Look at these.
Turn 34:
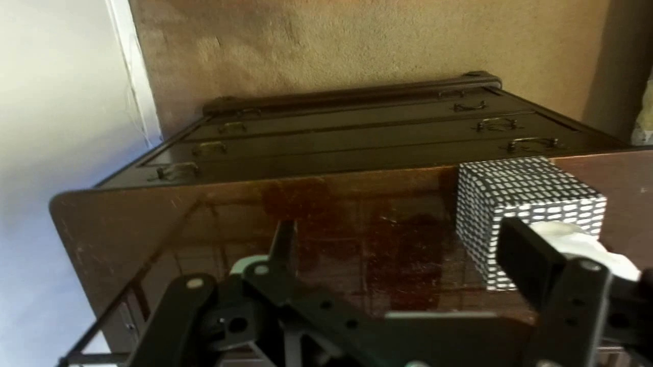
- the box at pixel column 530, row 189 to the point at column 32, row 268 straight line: 0.95 m
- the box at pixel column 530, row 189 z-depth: 0.42 m
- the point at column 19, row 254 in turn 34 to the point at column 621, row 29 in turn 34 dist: 1.71 m
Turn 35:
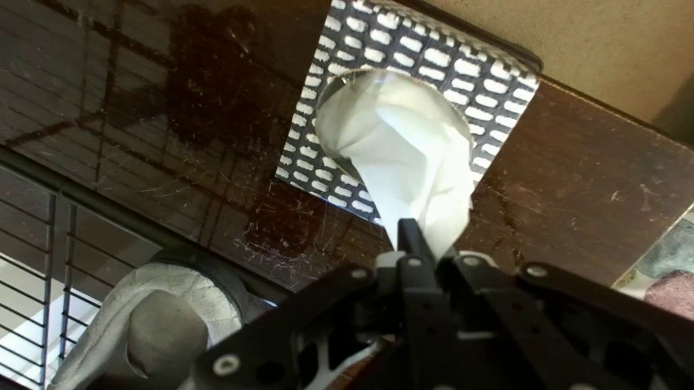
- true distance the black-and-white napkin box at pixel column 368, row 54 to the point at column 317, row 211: 0.23 m
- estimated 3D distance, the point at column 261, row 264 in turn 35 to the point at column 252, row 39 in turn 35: 0.24 m
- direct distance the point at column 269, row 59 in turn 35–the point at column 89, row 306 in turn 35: 0.26 m
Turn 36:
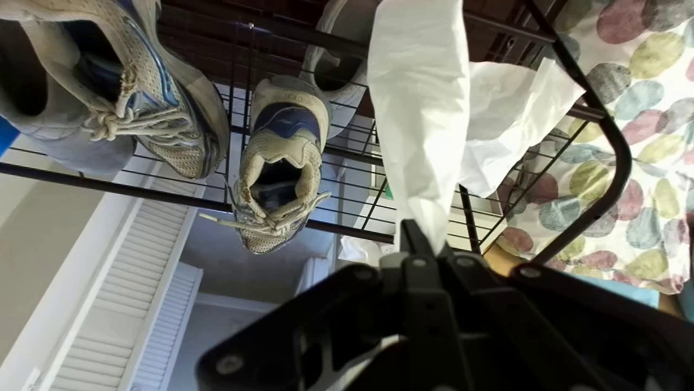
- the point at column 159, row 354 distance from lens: 2.32 m
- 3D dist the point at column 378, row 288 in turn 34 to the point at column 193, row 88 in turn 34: 0.99 m
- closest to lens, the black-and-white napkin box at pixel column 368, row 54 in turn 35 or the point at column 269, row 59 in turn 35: The black-and-white napkin box at pixel column 368, row 54 in turn 35
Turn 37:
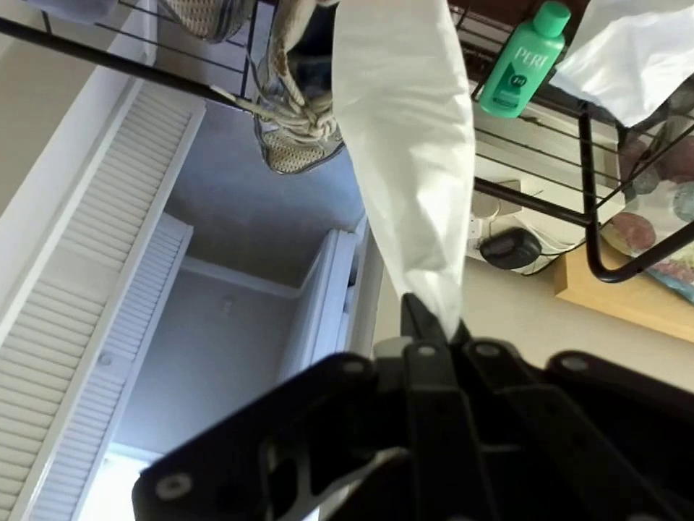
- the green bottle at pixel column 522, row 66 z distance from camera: 0.43 m
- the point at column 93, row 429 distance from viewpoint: 2.08 m
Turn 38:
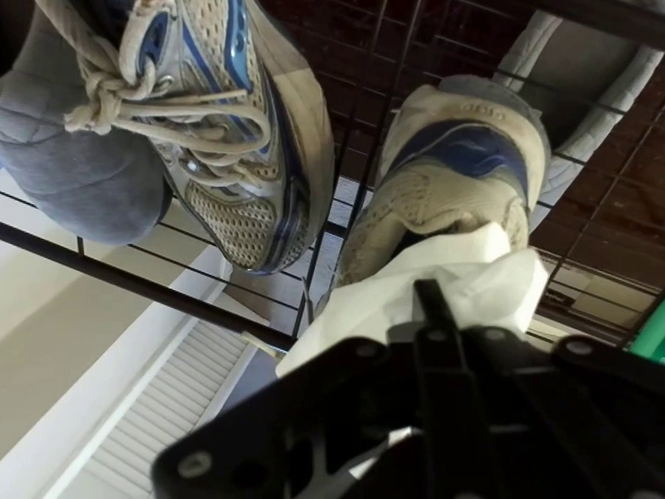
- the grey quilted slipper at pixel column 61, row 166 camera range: 0.28 m
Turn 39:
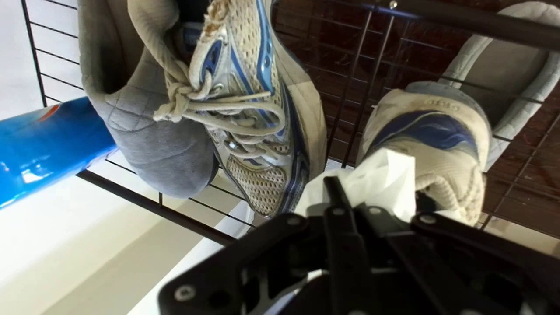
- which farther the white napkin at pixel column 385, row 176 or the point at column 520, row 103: The point at column 520, row 103
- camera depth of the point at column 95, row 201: 0.99 m
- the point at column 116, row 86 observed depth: 0.26 m
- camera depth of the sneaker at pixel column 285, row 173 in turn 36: 0.44 m
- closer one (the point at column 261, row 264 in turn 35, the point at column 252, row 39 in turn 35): The point at column 252, row 39 in turn 35
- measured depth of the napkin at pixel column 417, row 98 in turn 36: 0.17 m
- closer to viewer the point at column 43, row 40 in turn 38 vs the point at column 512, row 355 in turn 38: The point at column 512, row 355 in turn 38
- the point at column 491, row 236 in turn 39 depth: 0.11 m
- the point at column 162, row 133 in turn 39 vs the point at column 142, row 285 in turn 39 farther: The point at column 142, row 285 in turn 39
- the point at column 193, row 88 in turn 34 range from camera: 1.27 m
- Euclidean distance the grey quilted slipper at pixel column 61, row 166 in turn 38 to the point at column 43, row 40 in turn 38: 0.07 m
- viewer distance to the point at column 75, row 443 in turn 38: 1.22 m
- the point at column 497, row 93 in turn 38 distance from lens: 0.24 m
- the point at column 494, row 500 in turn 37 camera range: 0.07 m
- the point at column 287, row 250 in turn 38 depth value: 0.30 m
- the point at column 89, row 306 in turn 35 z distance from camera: 0.33 m
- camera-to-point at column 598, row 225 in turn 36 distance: 1.33 m
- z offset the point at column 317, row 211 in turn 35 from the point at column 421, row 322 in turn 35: 0.32 m
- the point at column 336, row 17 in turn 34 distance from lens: 1.17 m
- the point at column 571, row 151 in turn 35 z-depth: 0.33 m
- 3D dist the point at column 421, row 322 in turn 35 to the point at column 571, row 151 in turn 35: 0.30 m
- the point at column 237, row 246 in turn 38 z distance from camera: 0.30 m
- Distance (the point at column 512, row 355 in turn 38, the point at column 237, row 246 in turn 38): 0.21 m
